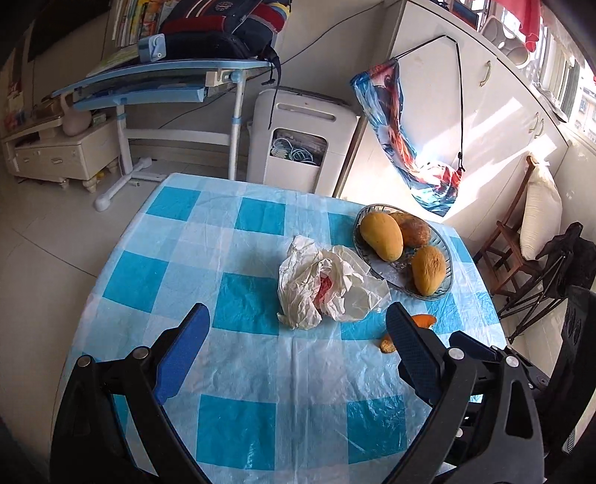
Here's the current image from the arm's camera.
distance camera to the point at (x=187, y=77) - 45.9 centimeters
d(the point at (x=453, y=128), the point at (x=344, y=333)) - 85.3 centimeters
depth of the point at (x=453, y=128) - 62.6 centimeters
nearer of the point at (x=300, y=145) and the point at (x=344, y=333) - The point at (x=344, y=333)
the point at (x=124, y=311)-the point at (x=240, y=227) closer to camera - The point at (x=124, y=311)
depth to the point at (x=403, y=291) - 22.5 centimeters
